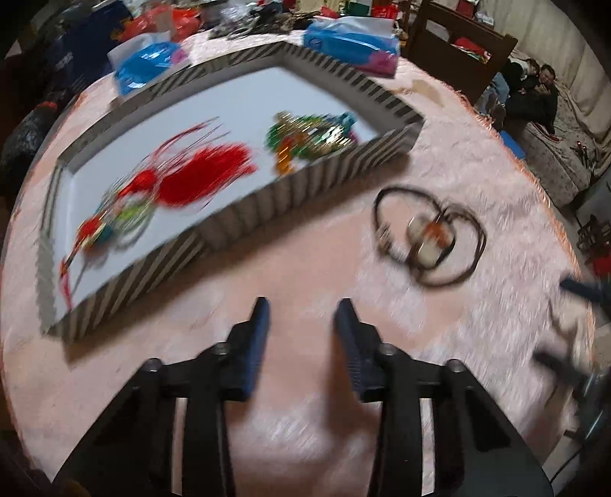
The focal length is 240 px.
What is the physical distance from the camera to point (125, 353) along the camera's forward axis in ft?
0.364

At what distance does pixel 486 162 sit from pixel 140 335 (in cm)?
33.8

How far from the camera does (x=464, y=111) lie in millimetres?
220

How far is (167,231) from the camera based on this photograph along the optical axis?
0.473ft

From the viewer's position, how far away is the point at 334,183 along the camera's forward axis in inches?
5.91

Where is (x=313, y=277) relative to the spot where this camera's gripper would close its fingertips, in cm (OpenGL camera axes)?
(0.7, 2.0, -0.3)

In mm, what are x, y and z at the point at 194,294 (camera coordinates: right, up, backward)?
(-64, -26, -128)

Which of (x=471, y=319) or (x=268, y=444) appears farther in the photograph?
(x=471, y=319)

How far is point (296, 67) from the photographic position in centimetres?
22.9

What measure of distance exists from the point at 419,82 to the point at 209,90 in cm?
27.7

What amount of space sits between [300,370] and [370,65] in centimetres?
34.7

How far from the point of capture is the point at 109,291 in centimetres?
9.6

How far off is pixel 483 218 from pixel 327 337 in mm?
158

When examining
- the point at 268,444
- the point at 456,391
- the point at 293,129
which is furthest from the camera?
the point at 293,129

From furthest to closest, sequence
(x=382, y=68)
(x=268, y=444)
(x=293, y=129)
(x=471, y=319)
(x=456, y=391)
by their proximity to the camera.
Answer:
(x=382, y=68) > (x=293, y=129) > (x=471, y=319) > (x=268, y=444) > (x=456, y=391)

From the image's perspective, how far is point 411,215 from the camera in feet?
0.491

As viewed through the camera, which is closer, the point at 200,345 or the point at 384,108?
the point at 200,345

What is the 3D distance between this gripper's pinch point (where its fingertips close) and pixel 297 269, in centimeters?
2.4

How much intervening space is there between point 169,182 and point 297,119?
11.3cm

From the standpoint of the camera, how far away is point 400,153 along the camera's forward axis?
0.165 metres

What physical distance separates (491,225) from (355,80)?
0.180 meters

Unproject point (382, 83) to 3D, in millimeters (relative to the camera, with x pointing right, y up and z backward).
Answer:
(101, 209, -229)

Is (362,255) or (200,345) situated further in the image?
(362,255)

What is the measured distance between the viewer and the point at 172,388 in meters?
0.064

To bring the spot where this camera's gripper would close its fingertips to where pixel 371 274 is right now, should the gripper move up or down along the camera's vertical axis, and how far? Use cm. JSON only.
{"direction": "up", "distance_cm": 2.1}

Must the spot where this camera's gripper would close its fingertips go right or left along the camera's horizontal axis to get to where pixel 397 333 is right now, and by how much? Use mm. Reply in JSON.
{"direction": "right", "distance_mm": 54}

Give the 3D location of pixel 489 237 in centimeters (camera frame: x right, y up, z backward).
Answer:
(15.0, 1.1, -14.4)
